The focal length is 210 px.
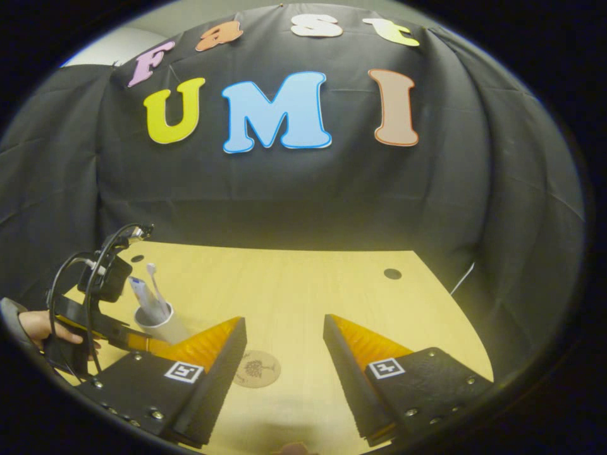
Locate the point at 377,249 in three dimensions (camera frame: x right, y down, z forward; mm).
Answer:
(260, 84, 670)

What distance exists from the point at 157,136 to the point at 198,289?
2.287ft

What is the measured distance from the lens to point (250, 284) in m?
0.492

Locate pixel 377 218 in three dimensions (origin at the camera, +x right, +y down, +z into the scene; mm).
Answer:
(240, -32, 625)

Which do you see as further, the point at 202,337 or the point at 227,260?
the point at 227,260

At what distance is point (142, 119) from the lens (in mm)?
536

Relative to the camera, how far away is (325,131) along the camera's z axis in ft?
1.731

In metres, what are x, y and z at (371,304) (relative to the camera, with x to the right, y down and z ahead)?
(0.162, 0.198, 0.422)

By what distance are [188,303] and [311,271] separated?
1.127 feet

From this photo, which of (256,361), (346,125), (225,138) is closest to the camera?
(256,361)

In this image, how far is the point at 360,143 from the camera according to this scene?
52.9 centimetres

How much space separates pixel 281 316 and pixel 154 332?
0.257 m

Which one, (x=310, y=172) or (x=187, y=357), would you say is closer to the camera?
(x=187, y=357)

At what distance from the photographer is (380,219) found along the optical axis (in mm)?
624

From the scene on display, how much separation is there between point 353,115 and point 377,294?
0.554 metres

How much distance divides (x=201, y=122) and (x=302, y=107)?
36.2 centimetres

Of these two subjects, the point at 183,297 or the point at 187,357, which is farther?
the point at 183,297

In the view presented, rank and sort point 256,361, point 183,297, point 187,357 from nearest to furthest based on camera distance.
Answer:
point 187,357 → point 256,361 → point 183,297

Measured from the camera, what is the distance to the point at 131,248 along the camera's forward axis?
0.625 metres

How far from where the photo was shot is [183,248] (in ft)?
2.160

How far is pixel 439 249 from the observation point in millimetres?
606

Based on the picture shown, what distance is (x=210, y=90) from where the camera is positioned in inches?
20.04

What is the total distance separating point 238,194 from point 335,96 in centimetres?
48.5
